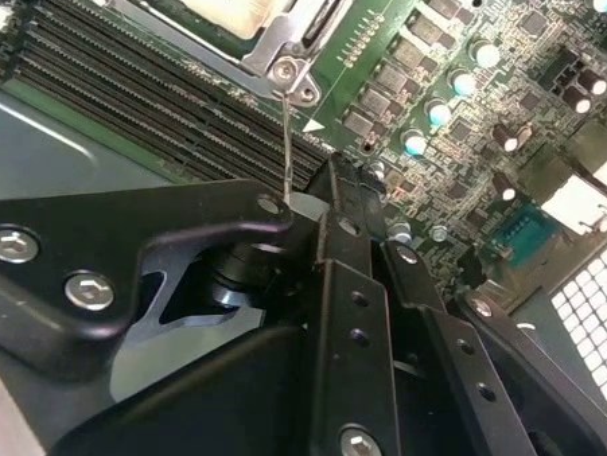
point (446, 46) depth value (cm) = 19
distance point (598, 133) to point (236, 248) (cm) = 16
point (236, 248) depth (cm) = 10
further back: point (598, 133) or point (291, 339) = point (598, 133)
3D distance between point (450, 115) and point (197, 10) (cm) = 10
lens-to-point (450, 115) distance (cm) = 20
